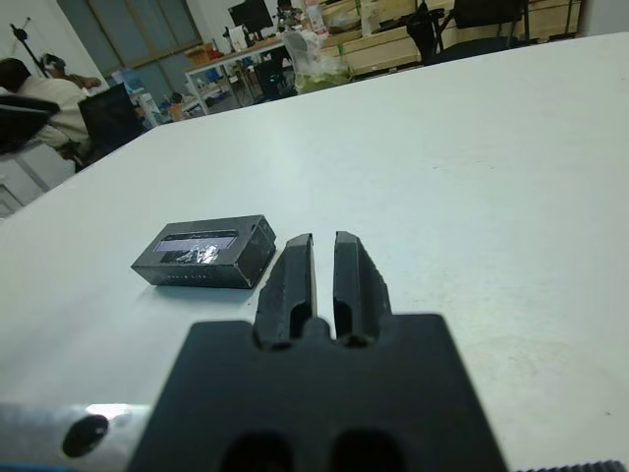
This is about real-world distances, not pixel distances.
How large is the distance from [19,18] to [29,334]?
443.7cm

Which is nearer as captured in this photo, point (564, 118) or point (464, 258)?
point (464, 258)

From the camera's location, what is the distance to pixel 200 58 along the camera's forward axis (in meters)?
3.193

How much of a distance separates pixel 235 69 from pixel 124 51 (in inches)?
55.23

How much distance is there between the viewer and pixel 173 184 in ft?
1.511

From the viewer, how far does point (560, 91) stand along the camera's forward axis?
1.103ft

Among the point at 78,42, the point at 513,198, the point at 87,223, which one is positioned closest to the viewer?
the point at 513,198

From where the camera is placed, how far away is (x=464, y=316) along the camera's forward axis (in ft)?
0.526

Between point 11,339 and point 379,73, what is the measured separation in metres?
2.800

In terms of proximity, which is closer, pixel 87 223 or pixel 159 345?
pixel 159 345

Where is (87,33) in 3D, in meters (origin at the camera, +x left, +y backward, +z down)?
(2.793, -3.310, -2.575)

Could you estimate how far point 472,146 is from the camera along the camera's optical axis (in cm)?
29.9

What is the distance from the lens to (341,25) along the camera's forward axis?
2586 millimetres

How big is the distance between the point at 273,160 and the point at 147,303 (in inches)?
10.22

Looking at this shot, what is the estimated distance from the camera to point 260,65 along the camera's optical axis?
3.633 metres

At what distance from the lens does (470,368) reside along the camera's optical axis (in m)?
0.139

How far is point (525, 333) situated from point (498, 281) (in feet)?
0.117

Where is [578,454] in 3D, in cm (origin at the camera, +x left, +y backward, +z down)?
(-9.4, -10.4, 7.5)

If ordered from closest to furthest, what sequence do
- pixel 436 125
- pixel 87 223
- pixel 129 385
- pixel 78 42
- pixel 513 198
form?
pixel 129 385, pixel 513 198, pixel 436 125, pixel 87 223, pixel 78 42

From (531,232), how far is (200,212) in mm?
333

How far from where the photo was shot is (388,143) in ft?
1.176

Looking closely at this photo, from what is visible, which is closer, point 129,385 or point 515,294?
point 515,294

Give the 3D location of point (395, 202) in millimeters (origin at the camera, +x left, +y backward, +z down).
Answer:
(-63, -261, -45)
